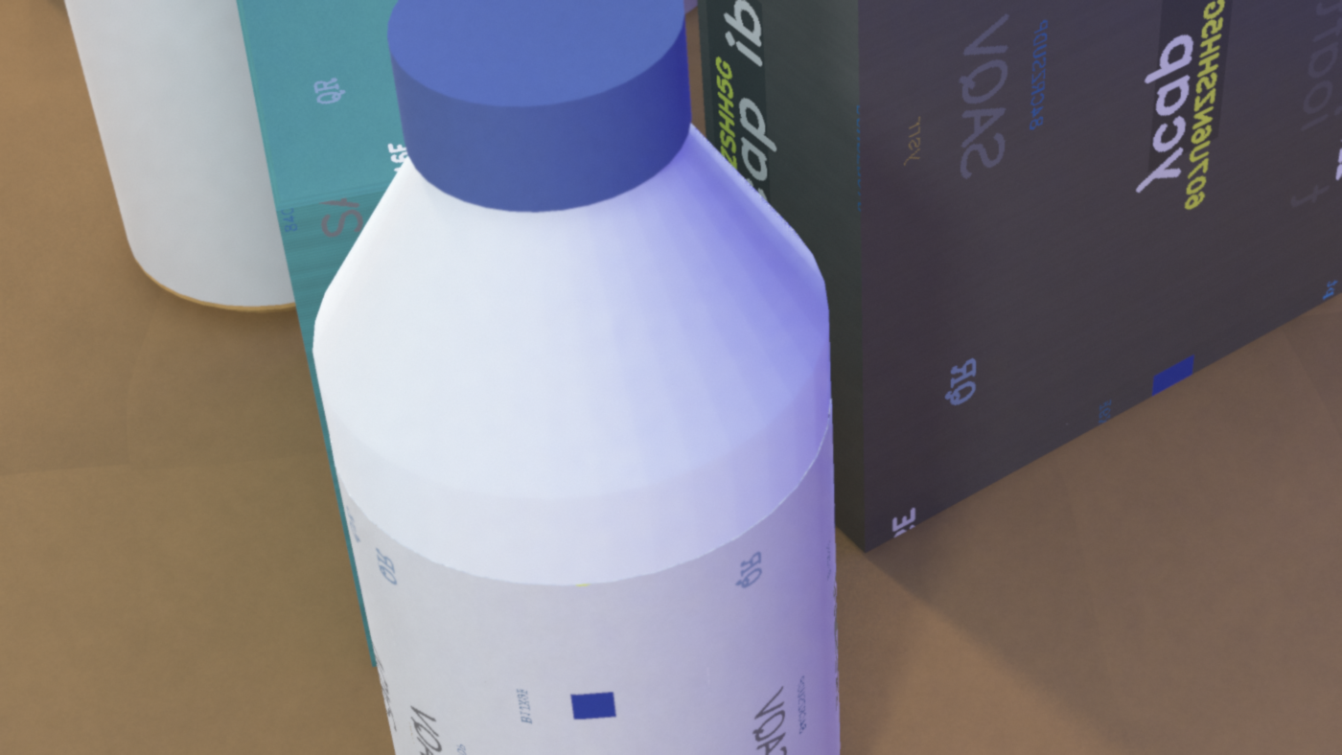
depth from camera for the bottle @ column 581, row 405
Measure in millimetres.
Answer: 256 mm, roughly.
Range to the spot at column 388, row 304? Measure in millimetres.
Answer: Depth: 263 mm.
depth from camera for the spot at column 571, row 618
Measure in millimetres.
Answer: 270 mm from the camera.
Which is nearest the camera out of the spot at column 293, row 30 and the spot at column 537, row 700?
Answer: The spot at column 537, row 700 is the nearer one.
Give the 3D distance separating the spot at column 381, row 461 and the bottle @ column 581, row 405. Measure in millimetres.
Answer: approx 24 mm
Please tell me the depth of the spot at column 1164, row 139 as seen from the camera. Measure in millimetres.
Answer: 359 mm or so.
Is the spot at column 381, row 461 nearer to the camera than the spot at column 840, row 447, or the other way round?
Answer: The spot at column 381, row 461 sits closer.
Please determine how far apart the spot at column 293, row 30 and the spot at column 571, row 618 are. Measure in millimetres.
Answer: The distance is about 103 mm.
